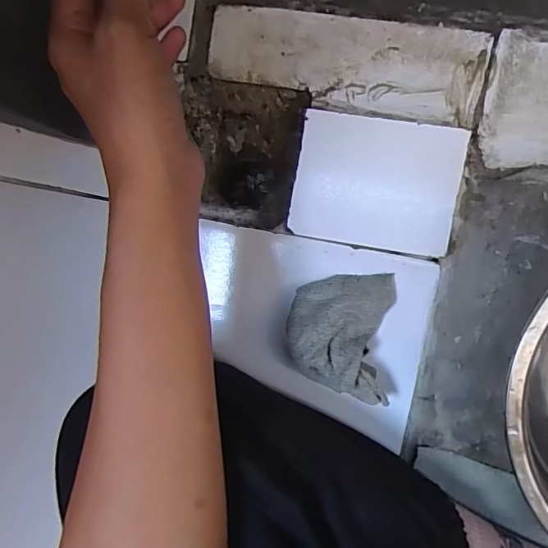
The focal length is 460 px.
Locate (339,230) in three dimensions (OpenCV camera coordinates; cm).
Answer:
(4.9, -3.2, 34.8)

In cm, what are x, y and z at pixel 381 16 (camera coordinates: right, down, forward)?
(8.0, -19.2, 34.6)

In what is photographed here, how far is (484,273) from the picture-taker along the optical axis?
0.334m

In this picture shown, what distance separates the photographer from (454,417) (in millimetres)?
347

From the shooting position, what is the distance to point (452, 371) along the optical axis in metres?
0.344

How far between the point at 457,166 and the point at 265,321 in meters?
0.180

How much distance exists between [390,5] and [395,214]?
15.0 centimetres

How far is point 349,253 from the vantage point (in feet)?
1.132

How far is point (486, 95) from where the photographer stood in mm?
341

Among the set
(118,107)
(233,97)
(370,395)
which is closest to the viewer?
(118,107)

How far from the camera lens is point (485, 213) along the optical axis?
13.03 inches

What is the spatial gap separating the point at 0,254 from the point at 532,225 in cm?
45.7

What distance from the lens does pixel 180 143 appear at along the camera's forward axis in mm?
226

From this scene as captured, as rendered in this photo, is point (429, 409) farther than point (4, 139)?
No

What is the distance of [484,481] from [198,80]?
382 millimetres

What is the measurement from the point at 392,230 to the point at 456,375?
0.385 feet

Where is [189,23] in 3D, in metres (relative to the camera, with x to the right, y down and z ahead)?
(-0.063, -0.187, 0.345)

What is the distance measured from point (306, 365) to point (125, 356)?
0.477 feet

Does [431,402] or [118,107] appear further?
[431,402]

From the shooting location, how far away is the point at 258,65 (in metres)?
0.367

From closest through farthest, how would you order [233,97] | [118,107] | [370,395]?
[118,107] < [370,395] < [233,97]

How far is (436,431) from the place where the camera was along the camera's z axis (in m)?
0.350

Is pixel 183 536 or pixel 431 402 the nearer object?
pixel 183 536
